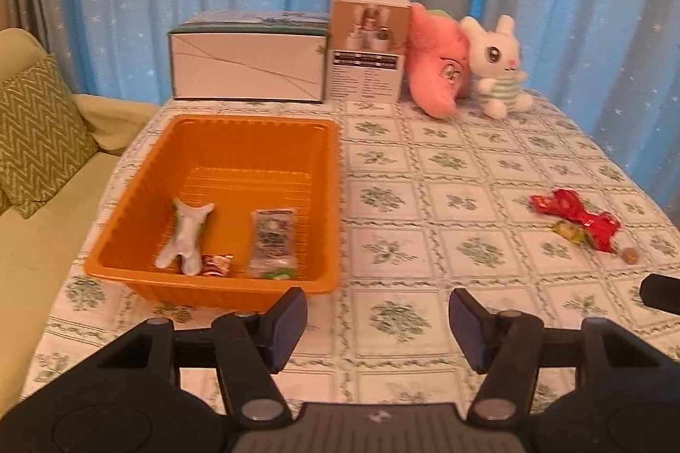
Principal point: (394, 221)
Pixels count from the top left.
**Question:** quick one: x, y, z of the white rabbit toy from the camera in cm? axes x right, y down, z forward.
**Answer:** [20.2, -25.9, 64.6]

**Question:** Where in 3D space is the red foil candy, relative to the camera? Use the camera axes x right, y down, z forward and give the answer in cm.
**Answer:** [26.6, 3.3, 42.4]

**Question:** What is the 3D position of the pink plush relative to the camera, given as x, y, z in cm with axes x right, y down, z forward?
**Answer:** [10.5, -27.2, 67.0]

